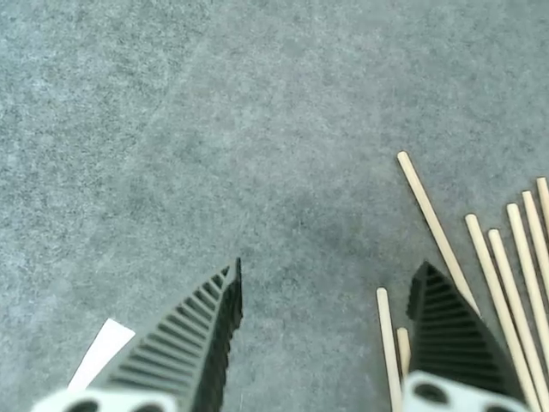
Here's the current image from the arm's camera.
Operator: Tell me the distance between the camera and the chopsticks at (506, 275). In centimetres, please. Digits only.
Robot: 22.5
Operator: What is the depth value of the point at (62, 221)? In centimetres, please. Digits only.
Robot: 21.3
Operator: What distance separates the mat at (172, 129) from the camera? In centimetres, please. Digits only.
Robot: 22.3
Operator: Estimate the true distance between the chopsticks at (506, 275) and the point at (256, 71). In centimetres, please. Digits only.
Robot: 18.8
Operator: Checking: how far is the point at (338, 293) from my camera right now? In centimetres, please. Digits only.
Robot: 21.9
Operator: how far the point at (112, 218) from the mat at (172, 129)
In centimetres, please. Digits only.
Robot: 6.0
